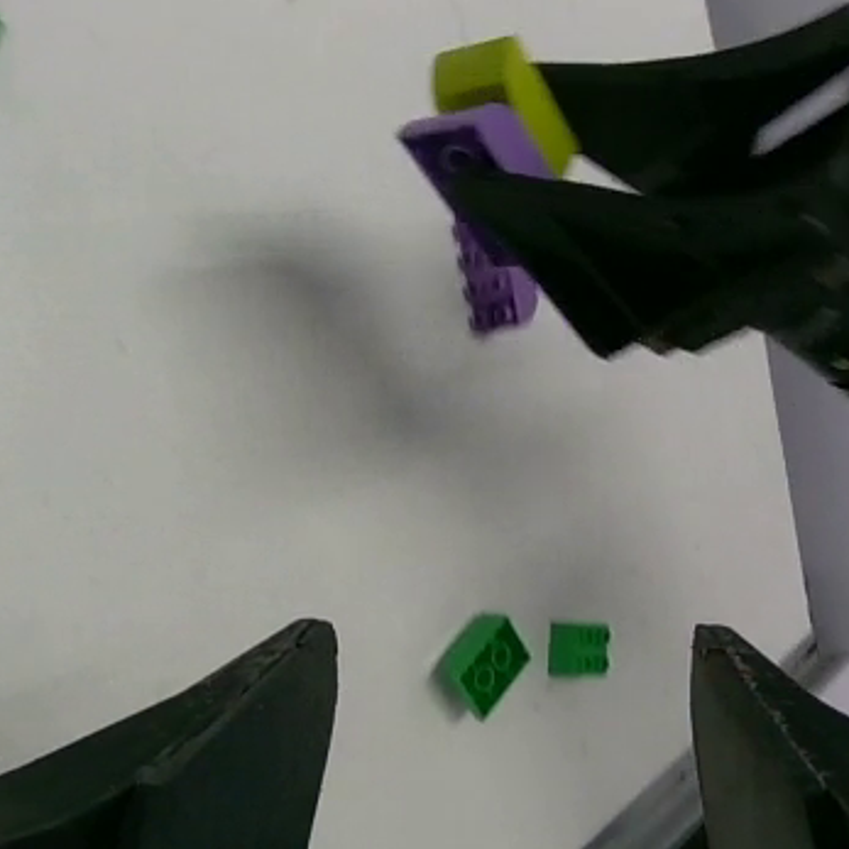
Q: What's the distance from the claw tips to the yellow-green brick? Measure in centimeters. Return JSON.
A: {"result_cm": 22.2}
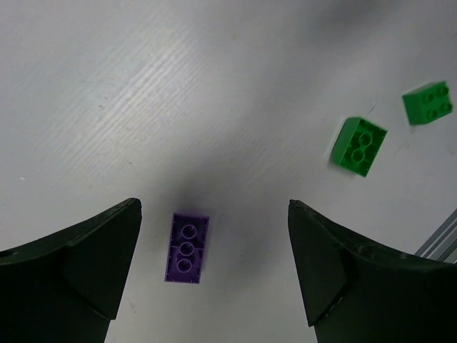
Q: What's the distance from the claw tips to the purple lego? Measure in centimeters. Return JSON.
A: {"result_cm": 10.5}
